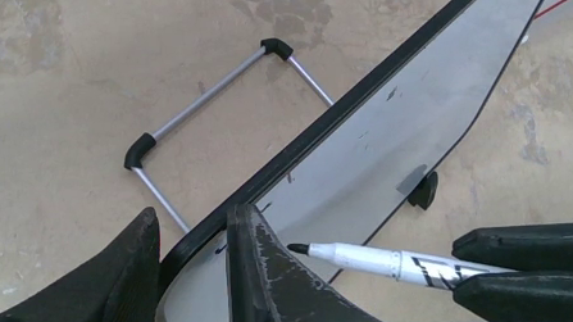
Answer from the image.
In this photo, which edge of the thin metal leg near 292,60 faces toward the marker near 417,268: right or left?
Right.

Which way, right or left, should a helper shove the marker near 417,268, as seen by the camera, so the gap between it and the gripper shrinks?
Left.

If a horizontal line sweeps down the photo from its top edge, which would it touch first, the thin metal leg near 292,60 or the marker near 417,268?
The thin metal leg.

